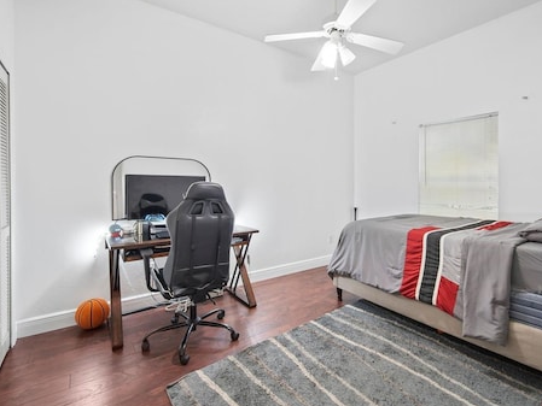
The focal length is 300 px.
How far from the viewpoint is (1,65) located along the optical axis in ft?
7.34

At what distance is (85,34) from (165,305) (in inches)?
104

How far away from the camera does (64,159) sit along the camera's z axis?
2840mm

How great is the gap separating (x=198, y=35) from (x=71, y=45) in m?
1.21

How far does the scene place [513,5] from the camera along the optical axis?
2.74 meters

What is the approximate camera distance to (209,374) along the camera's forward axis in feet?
6.72

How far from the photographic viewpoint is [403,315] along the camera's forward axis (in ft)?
8.15

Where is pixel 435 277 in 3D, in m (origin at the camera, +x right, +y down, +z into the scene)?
(1.24, 0.56, 2.17)

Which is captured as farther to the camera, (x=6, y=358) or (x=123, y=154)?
(x=123, y=154)

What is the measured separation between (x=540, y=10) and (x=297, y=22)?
8.21 feet

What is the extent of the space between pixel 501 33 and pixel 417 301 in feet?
10.1

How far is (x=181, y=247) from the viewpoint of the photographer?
2254 millimetres

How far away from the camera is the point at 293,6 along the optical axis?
119 inches

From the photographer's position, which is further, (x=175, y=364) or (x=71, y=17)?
(x=71, y=17)

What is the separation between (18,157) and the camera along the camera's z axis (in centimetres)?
269

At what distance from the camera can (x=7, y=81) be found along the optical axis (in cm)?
241

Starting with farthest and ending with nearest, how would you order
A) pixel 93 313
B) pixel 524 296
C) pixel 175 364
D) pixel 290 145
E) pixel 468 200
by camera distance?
pixel 290 145 > pixel 468 200 > pixel 93 313 > pixel 175 364 > pixel 524 296

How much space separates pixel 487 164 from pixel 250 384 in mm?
3337

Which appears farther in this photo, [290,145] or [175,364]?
[290,145]

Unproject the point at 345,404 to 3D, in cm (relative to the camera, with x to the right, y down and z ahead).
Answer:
(43, 111, 170)

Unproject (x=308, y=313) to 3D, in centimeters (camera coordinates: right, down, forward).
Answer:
(37, 103, 287)

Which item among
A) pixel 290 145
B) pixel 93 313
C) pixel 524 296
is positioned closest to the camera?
pixel 524 296

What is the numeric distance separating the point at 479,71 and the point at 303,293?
329 centimetres
